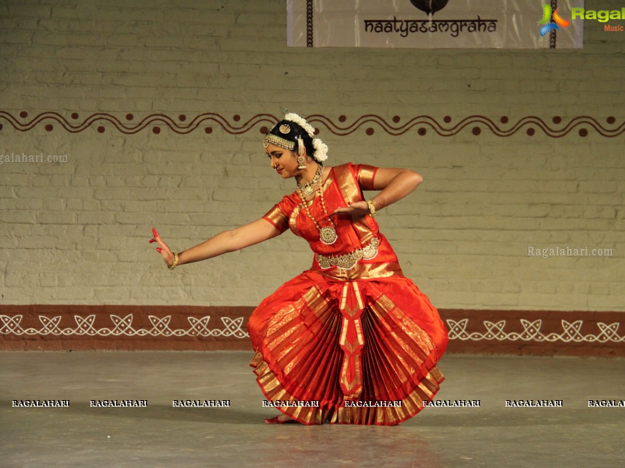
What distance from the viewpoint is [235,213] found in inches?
524

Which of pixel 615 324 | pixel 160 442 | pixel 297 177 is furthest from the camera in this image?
pixel 615 324

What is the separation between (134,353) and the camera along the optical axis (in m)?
13.0

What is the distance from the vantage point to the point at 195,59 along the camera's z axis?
13.3 metres

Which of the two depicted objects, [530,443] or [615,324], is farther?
[615,324]

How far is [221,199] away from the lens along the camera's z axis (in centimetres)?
1330

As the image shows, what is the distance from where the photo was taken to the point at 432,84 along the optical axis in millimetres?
13235

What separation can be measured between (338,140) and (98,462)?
743 centimetres

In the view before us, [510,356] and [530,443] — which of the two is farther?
[510,356]

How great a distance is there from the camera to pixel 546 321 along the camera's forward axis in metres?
13.1

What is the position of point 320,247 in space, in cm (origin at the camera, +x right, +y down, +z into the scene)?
(4, 6, 788)

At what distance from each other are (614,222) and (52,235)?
4.17m

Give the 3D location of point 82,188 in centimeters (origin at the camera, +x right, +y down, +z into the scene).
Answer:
(-172, -34, 1331)

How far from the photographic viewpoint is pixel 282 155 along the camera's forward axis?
783cm

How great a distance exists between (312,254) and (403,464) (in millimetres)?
7376

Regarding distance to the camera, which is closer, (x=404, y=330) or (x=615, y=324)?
(x=404, y=330)

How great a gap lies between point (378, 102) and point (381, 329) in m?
5.74

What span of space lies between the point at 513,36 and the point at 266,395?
234 inches

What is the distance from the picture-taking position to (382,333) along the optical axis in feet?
25.3

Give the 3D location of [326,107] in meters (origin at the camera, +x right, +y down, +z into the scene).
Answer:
(0.11, -0.95, 13.30)

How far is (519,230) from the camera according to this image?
1311 centimetres

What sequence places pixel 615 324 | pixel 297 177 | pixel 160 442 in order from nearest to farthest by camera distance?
pixel 160 442, pixel 297 177, pixel 615 324

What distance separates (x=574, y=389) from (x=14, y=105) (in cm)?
526
